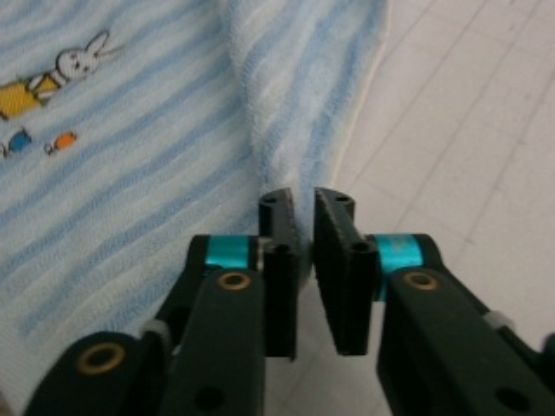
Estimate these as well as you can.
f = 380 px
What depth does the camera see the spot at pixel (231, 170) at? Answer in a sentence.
The distance from the camera to the spot at pixel (231, 170) is 4.8 in.

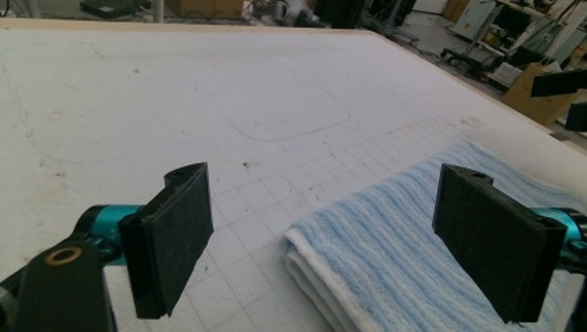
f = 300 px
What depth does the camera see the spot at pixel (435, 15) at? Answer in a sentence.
The distance from the camera to the spot at pixel (435, 15) is 167.4 in.

